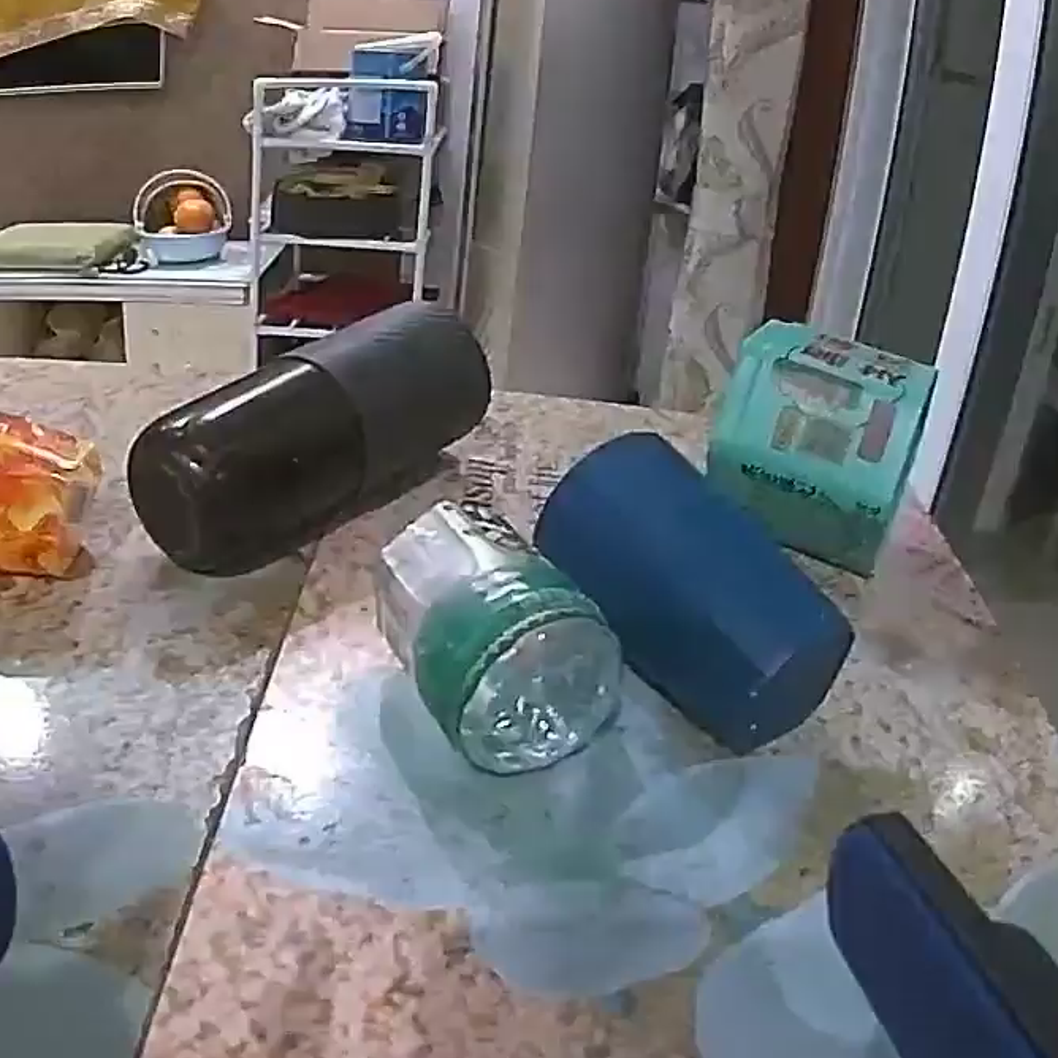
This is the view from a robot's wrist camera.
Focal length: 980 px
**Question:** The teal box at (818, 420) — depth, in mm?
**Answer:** 405 mm

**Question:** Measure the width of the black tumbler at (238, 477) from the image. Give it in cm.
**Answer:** 7.8 cm

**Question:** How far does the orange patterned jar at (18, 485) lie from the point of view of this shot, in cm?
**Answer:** 36.5 cm

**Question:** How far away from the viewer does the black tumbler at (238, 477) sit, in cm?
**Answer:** 38.1 cm

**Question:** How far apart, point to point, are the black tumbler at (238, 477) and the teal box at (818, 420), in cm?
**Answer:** 25.1 cm

